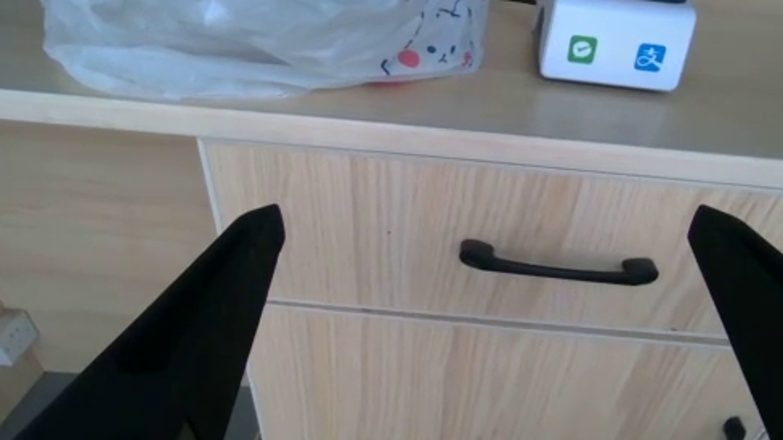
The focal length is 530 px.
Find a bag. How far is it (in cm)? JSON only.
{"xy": [183, 21], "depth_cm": 26.0}
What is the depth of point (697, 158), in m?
0.30
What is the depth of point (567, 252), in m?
0.35
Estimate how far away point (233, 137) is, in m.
0.30
